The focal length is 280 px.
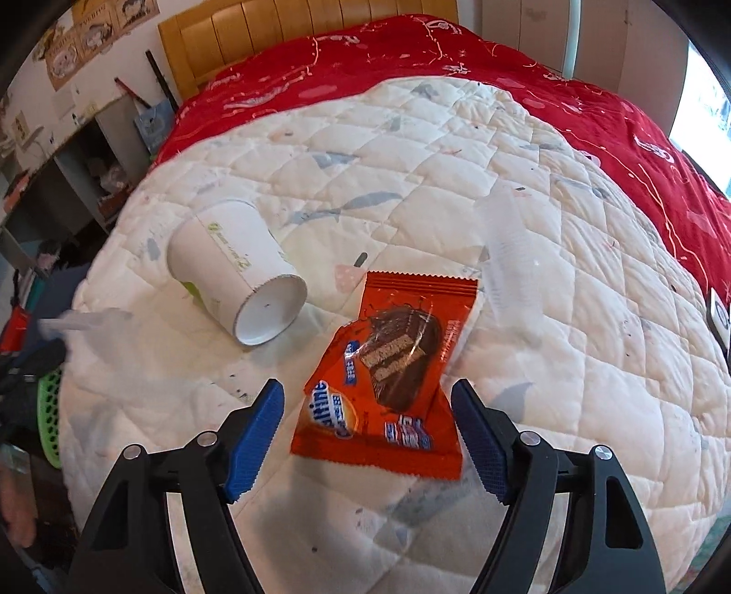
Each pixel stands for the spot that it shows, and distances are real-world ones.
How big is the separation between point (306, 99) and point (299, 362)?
1.767 ft

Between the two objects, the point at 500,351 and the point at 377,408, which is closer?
the point at 377,408

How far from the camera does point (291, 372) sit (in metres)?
0.16

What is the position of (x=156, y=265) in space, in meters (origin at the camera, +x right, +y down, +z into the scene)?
(-0.192, -0.042, 0.205)

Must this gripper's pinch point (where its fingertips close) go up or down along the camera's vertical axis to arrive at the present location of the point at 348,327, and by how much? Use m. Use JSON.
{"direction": "up", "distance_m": 0.028}

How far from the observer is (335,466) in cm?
12.1

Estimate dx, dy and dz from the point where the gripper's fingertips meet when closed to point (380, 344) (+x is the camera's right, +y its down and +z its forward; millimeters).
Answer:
(6, -21, 5)

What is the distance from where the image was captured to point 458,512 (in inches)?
3.66

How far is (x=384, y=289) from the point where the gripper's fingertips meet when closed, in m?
0.05

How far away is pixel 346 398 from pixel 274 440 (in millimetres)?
53

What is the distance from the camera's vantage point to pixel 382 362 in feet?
0.43

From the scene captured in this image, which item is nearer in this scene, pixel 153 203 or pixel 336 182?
pixel 336 182

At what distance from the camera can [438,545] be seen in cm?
8.7

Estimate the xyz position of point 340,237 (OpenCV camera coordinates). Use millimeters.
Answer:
(-19, -55, 206)

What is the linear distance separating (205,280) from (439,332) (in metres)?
0.13

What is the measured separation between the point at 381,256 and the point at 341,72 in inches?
31.46

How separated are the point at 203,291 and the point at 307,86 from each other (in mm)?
663

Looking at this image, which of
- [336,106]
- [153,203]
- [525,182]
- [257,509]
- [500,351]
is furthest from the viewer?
[336,106]

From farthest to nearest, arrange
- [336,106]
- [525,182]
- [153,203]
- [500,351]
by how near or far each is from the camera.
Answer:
[336,106]
[153,203]
[525,182]
[500,351]

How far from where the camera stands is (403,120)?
1.047 feet

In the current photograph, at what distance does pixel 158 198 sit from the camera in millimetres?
275

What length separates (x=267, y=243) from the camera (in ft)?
0.50

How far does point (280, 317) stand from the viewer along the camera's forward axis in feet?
0.54

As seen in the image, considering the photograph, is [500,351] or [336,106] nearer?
[500,351]

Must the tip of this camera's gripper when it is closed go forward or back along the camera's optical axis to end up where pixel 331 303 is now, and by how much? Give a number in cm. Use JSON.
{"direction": "forward", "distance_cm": 5.0}

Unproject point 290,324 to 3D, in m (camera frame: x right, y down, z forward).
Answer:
(-0.047, 0.009, 0.175)

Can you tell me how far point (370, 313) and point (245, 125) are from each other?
16.80 inches
